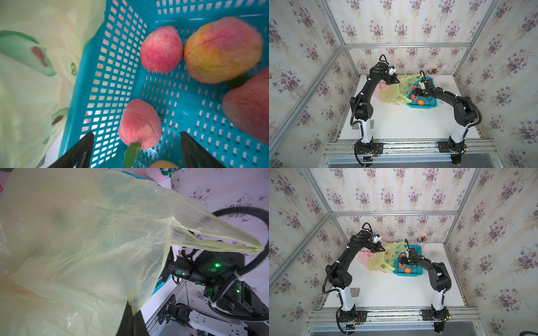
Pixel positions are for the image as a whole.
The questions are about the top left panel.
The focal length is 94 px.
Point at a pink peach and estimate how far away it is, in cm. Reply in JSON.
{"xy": [139, 123], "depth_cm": 12.4}
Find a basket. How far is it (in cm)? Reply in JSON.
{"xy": [116, 72], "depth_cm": 15.4}
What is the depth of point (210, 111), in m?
0.136
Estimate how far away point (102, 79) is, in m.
0.138
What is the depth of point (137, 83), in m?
0.194
